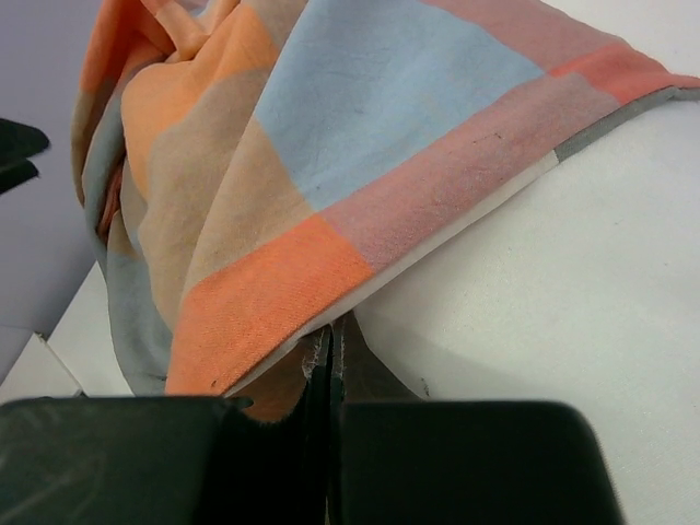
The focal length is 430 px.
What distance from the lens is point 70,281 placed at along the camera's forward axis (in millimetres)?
648

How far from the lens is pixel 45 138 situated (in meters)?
0.261

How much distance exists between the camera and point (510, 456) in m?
0.031

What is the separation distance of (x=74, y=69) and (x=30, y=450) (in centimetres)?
71.1

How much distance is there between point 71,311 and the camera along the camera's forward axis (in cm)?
61.0

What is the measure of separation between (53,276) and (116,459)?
733mm

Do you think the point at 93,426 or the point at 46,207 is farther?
the point at 46,207

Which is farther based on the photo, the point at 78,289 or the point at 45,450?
the point at 78,289

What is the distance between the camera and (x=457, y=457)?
0.031 meters

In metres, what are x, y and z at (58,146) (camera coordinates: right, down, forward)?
(-0.406, -0.165, 0.591)

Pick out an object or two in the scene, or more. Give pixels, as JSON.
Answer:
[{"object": "pillow", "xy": [372, 131]}]

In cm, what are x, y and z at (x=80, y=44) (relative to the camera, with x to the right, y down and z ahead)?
(-36.8, -29.9, 57.8)

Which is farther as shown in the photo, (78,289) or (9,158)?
(78,289)

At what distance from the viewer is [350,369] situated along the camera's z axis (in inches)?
3.66

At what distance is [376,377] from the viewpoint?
0.088 m

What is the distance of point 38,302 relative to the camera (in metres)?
0.625

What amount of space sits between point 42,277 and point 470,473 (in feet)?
2.449
